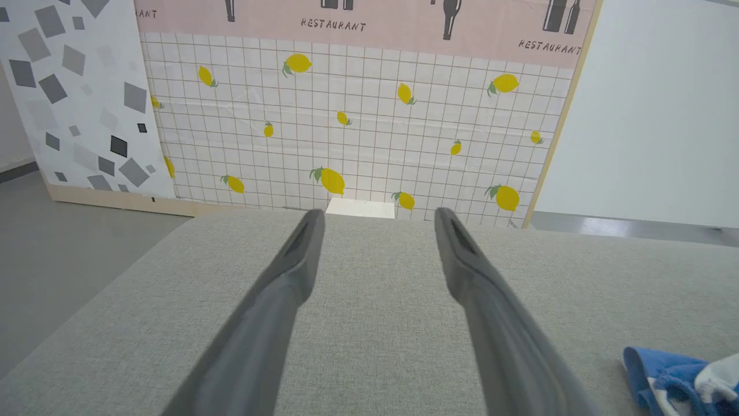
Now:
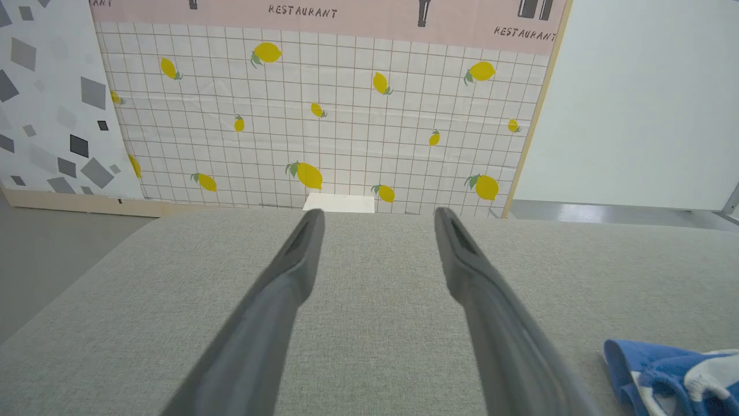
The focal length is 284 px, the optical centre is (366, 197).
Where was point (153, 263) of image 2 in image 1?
[197, 257]
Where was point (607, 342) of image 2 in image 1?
[626, 349]
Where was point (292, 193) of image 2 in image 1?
[315, 197]
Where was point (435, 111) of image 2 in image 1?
[458, 121]
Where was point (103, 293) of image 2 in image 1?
[154, 282]
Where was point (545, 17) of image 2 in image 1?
[570, 31]
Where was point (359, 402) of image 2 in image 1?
[390, 389]
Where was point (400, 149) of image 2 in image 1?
[422, 158]
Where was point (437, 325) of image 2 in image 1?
[462, 324]
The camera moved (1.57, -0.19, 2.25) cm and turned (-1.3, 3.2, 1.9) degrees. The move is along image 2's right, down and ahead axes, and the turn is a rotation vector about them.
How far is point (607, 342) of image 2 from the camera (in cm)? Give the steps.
Same point in image 1: (626, 349)
Lens distortion: too large to triangulate
Depth ≈ 21.8 cm
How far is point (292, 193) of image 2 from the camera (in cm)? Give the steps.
Same point in image 1: (315, 197)
Lens distortion: small
With the camera's turn undone = (315, 197) rotated by (1.3, -3.2, -1.9) degrees = (298, 192)
Parallax in x = 298 - 292 = 6 px, too small to triangulate
Depth ≈ 94.8 cm
